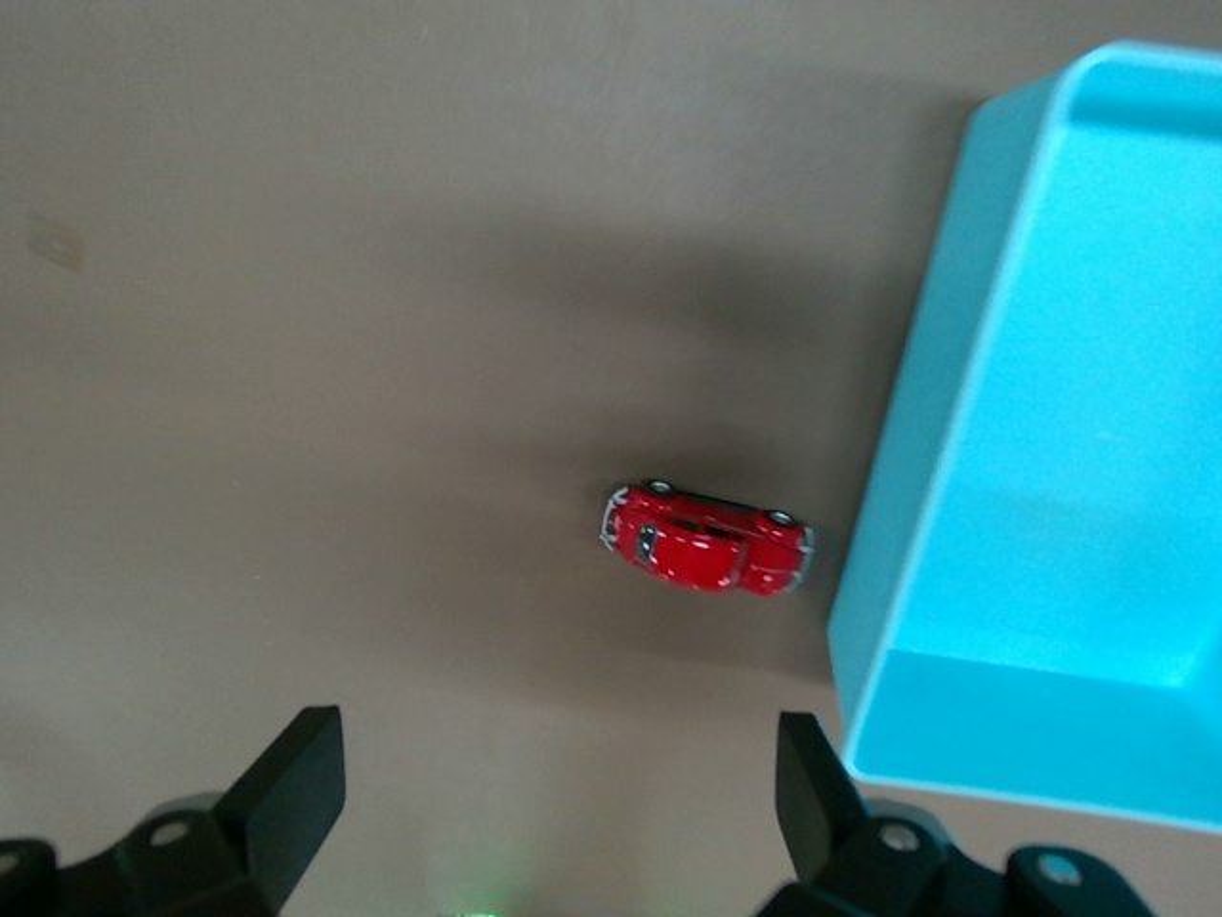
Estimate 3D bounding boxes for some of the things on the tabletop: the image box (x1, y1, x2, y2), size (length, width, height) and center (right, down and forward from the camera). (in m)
- red toy car: [601, 480, 815, 596], [0.108, 0.036, 0.054], [0.050, 0.039, 0.396] m

